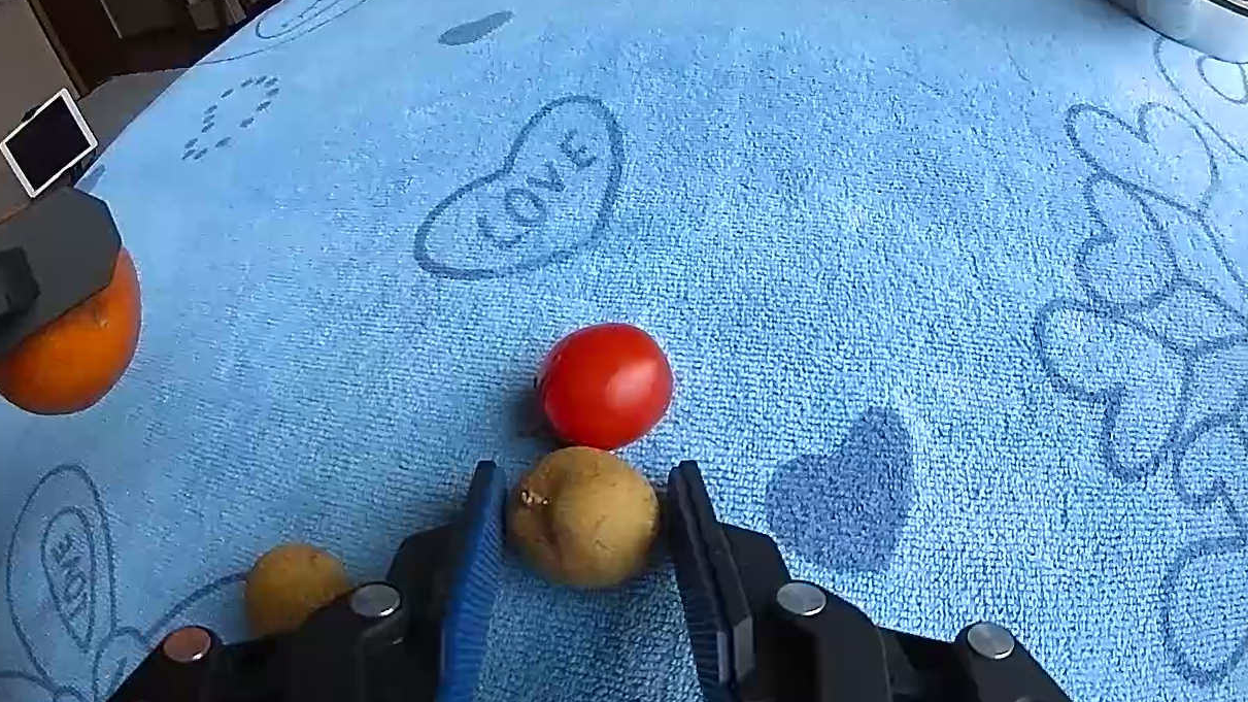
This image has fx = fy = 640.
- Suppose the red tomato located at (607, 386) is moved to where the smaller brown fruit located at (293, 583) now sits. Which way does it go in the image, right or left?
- Left.
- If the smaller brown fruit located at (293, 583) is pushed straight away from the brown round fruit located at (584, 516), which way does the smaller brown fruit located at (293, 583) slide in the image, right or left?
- Left.
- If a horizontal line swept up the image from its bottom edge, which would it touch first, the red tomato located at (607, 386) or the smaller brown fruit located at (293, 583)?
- The smaller brown fruit.
